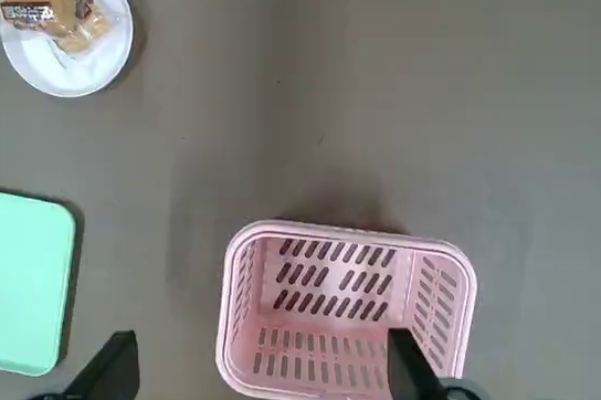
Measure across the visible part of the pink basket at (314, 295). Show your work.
True span ≈ 27.5 cm
Edge pixels: (222, 303), (468, 333)
Apparent span = √((468 − 222)² + (333 − 303)²) = 248 px
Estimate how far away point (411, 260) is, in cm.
61.2
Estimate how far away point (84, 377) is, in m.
0.11
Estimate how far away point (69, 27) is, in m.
0.52
